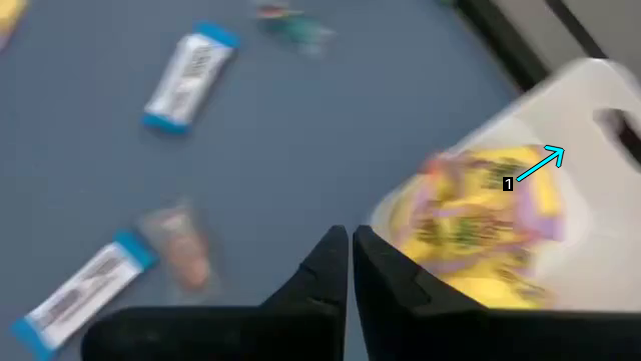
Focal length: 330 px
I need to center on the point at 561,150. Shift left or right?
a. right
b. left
a.
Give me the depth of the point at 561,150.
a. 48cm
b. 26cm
b.
